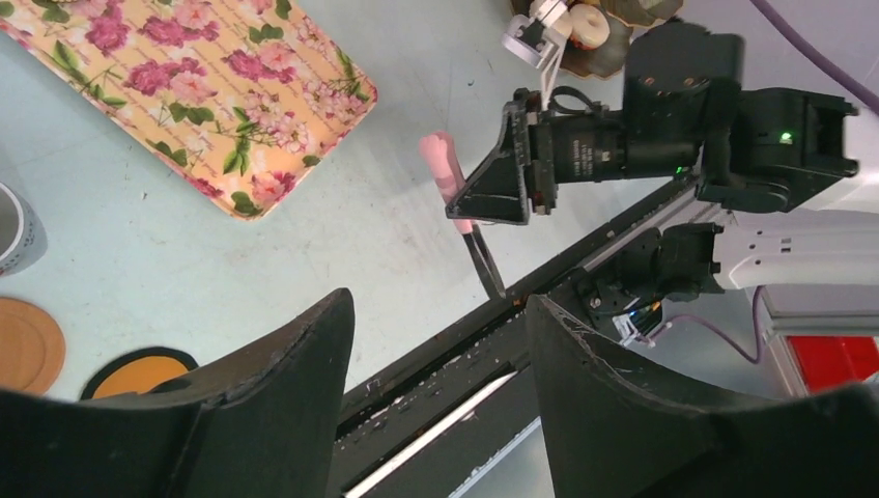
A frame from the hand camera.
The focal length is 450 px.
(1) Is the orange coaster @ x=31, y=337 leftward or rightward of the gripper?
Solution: left
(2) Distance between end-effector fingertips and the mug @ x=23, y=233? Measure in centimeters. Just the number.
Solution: 29.8
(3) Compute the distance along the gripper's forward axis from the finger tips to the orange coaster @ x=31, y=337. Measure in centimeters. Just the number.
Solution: 8.2
